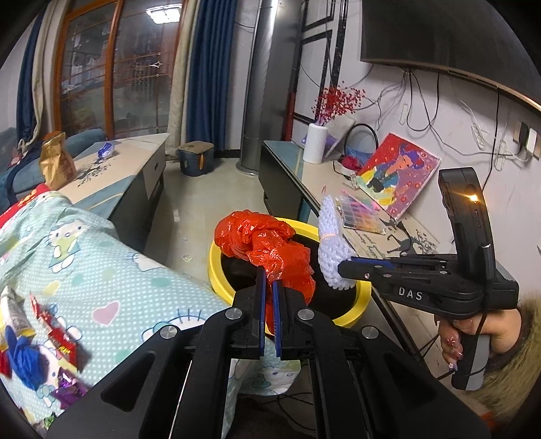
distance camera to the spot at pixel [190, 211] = 129.5 cm
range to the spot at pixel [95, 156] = 90.2 cm
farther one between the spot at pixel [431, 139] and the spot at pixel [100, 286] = the spot at pixel [431, 139]
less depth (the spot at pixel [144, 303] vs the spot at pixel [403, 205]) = the spot at pixel [144, 303]
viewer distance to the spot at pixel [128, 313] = 16.1 cm
